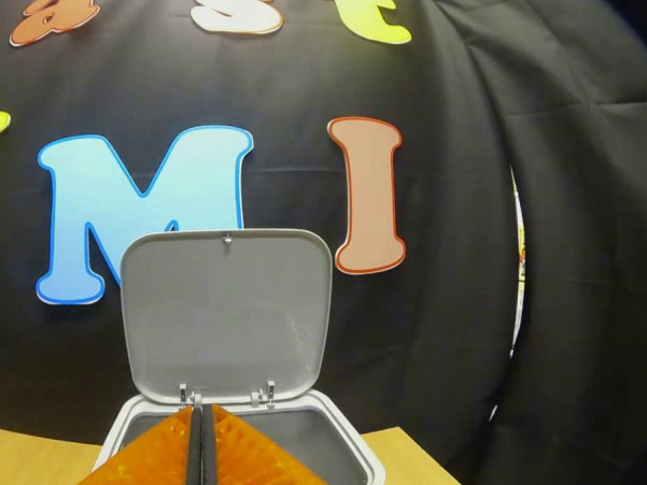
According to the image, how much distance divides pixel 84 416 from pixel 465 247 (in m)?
0.792

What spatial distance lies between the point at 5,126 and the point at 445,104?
2.776 feet

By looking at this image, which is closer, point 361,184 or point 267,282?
point 267,282

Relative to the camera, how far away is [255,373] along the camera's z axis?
30.9 cm

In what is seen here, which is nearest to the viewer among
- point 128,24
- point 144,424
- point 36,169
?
point 144,424

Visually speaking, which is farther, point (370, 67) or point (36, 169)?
point (370, 67)

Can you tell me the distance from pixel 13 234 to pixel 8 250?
31 mm

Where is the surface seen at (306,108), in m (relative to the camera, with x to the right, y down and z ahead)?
(-0.013, -0.255, 0.545)

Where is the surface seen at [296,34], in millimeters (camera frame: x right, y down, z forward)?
(-8, -458, 564)

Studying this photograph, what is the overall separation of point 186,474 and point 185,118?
0.529 m

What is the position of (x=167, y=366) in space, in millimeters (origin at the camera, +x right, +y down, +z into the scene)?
(-141, 135, 282)

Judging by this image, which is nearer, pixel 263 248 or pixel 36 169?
pixel 263 248

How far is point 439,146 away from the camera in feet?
2.117

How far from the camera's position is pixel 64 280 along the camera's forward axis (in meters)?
0.394

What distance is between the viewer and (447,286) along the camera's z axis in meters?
0.642

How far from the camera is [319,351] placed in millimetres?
322

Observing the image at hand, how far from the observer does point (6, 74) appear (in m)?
0.365

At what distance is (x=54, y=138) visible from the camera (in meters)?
0.401

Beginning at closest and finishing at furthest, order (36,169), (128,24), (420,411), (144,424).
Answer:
(144,424) → (36,169) → (128,24) → (420,411)

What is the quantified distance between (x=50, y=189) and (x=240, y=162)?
0.304 m

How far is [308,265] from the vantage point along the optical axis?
0.305 m

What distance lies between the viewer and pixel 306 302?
310 mm
